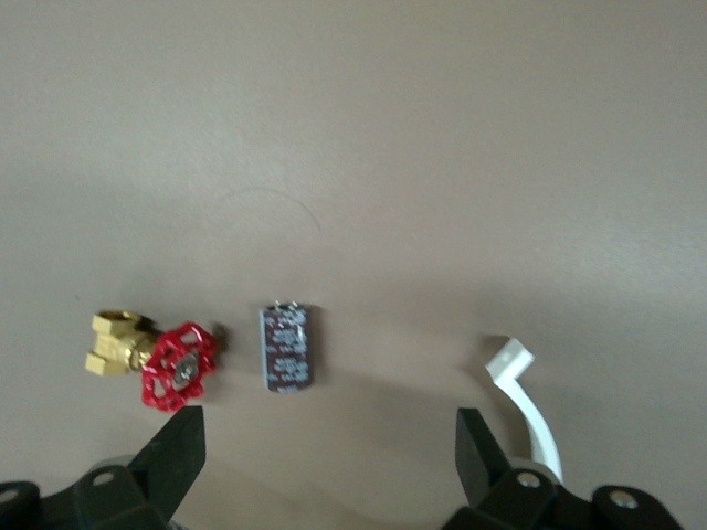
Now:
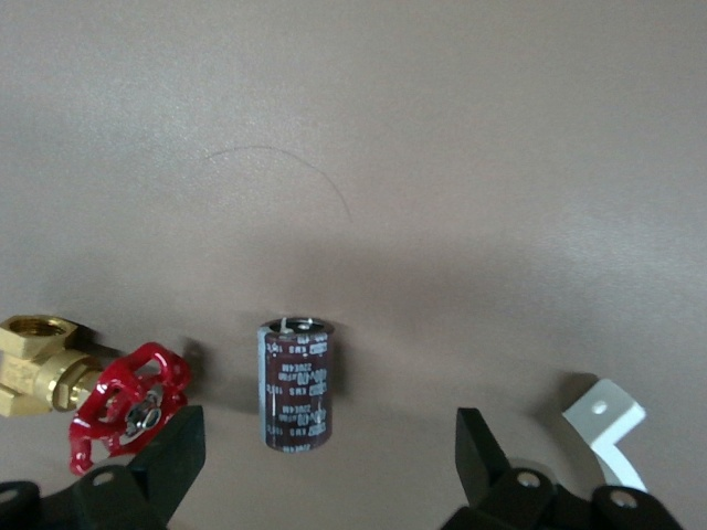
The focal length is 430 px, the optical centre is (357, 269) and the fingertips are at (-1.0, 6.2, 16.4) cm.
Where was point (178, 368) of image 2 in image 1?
[207, 341]
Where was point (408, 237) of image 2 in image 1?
[362, 244]
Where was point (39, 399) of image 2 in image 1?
[120, 362]
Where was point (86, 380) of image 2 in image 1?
[149, 348]
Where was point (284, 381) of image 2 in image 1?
[276, 342]
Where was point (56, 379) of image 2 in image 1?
[130, 348]
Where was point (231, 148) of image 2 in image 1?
[238, 190]
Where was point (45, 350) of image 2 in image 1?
[123, 330]
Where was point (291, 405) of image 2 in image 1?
[281, 359]
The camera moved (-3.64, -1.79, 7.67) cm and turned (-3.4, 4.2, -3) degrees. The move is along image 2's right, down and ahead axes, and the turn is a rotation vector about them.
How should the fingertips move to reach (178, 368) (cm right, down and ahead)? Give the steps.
In image 1: (207, 341)
Lens distortion: small
Without the rotation = (207, 341) rotated by (3.4, -4.2, 3) degrees = (169, 308)
Disparity in y = 308 - 368 = -60 px
Pixels from centre = 308 - 269 = 39 px
Depth = (focal length * move down - pixels from centre * move ahead) / disparity = (430 * (-1.79) - 39 * 7.67) / (-60) = (-769.7 - 299.13) / (-60) = -1068.83 / (-60) = 17.8 cm
Right of the camera = (x - centre x) * depth / focal length = (178 - 357) * 17.8 / 430 = -7.4 cm
Down from the camera = (y - centre y) * depth / focal length = (368 - 269) * 17.8 / 430 = 4.1 cm
From the fingertips = (right, down, depth) - fingertips = (-7.4, 4.1, 17.8) - (-1.0, 6.2, 16.4) = (-6.4, -2.1, 1.4) cm
Between the fingers? no
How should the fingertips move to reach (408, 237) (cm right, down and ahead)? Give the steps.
In image 1: (362, 244)
Lens distortion: small
Without the rotation = (362, 244) rotated by (3.4, -4.2, 3) degrees = (332, 218)
Disparity in x = 332 - 408 = -76 px
Pixels from centre = 332 - 357 = -25 px
Depth = (focal length * move right - pixels from centre * move ahead) / disparity = (430 * (-3.64) - (-25) * 7.67) / (-76) = (-1565.2 - (-191.75)) / (-76) = -1373.45 / (-76) = 18.1 cm
Right of the camera = (x - centre x) * depth / focal length = (408 - 357) * 18.1 / 430 = 2.1 cm
Down from the camera = (y - centre y) * depth / focal length = (237 - 269) * 18.1 / 430 = -1.3 cm
From the fingertips = (right, down, depth) - fingertips = (2.1, -1.3, 18.1) - (-1.0, 6.2, 16.4) = (3.1, -7.5, 1.7) cm
Between the fingers? no
